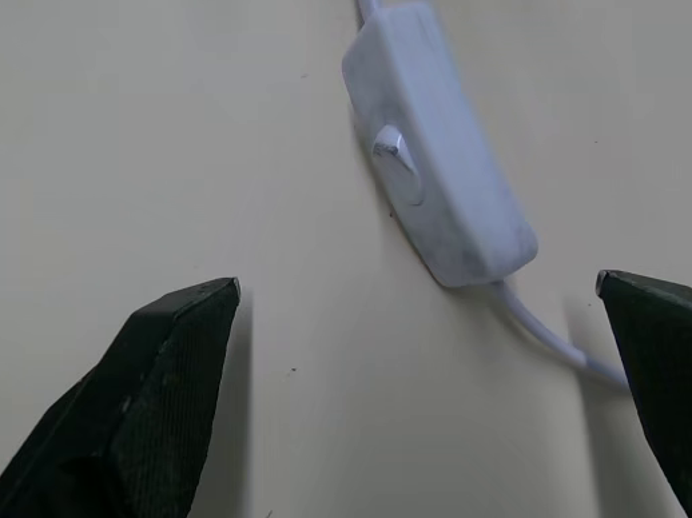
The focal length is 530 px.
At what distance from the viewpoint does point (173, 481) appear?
72 millimetres

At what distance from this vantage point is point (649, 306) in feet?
0.271

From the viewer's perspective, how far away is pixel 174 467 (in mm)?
72

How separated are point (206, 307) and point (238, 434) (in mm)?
31

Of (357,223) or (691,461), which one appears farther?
(357,223)

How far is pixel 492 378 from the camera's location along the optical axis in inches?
4.42

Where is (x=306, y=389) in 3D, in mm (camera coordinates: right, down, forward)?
(-8, 26, 107)

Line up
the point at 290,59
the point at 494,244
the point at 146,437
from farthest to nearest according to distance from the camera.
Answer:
the point at 290,59
the point at 494,244
the point at 146,437

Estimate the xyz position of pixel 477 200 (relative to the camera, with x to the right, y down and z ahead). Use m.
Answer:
(0.024, -0.011, 0.095)

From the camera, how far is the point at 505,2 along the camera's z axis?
0.150m

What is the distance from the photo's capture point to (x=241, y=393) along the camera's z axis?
105 millimetres

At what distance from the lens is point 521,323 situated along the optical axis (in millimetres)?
113

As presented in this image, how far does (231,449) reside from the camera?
10.1cm

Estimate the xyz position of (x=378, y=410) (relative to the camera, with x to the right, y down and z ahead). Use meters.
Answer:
(0.007, 0.031, 0.107)

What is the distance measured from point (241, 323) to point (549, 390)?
2.65 inches

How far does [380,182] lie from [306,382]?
0.048 meters

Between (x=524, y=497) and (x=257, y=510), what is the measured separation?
2.11 inches

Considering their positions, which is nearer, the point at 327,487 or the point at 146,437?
the point at 146,437

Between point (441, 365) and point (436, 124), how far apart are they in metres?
0.050

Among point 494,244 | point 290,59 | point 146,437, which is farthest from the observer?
point 290,59

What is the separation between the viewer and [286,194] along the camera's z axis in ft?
0.389

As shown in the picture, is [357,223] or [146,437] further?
[357,223]

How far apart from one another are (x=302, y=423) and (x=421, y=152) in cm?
5.7
